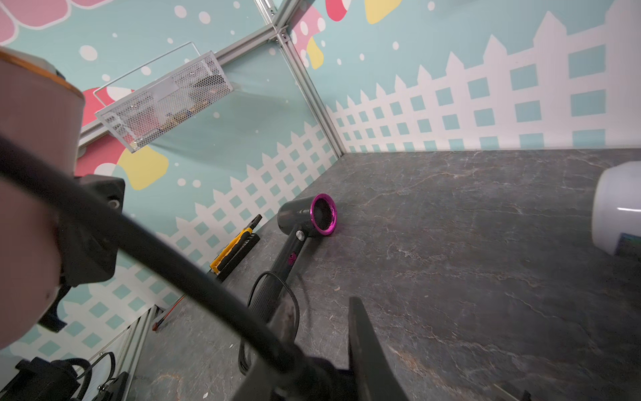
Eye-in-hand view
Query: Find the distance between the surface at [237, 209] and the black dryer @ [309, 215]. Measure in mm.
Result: Approximately 369 mm.
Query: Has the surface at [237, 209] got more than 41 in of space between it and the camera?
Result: No.
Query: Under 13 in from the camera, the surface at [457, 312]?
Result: Yes.
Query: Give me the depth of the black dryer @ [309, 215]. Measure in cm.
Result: Approximately 41.1 cm.
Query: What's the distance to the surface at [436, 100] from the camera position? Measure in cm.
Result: Approximately 44.4 cm.
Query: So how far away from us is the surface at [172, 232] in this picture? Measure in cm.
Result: Approximately 62.8 cm.
